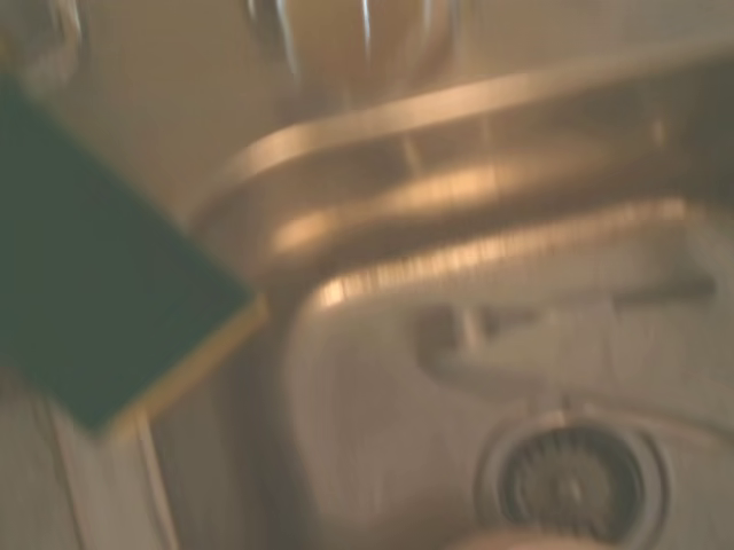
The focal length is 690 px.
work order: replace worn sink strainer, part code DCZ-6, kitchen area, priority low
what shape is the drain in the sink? the drain is round.
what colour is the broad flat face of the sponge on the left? it's dark green.
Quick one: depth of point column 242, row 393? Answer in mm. ~436 mm
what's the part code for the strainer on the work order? the part code is DCZ-6.
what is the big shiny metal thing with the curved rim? that's a metal sink.
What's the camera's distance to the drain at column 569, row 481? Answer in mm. ~447 mm
